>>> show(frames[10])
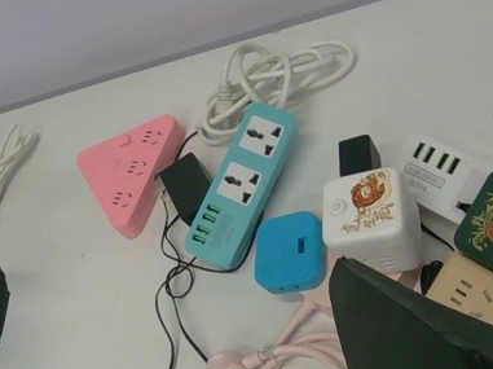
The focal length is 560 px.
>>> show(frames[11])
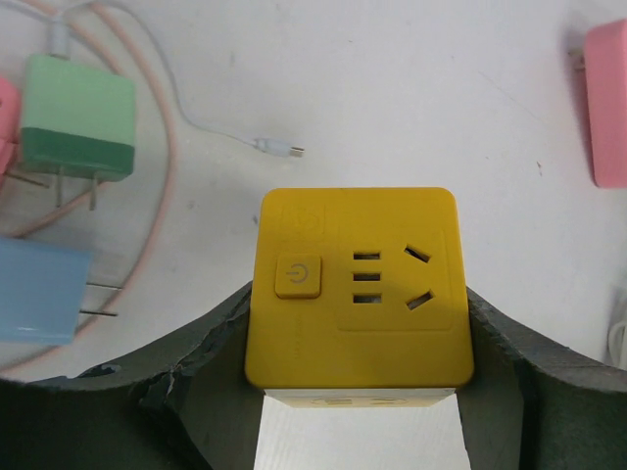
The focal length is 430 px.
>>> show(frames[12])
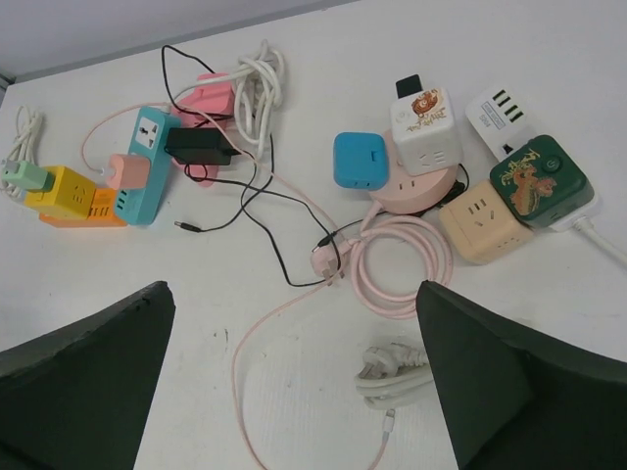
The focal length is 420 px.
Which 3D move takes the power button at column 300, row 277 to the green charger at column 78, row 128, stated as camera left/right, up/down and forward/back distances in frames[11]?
Left 4.2 inches / up 2.3 inches / forward 2.7 inches
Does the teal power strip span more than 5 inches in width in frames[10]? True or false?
False
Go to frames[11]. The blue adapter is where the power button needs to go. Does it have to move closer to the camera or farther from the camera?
Farther
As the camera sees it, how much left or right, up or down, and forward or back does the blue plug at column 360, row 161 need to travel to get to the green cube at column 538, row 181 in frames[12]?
Right 5.0 inches / down 1.4 inches / back 4.2 inches
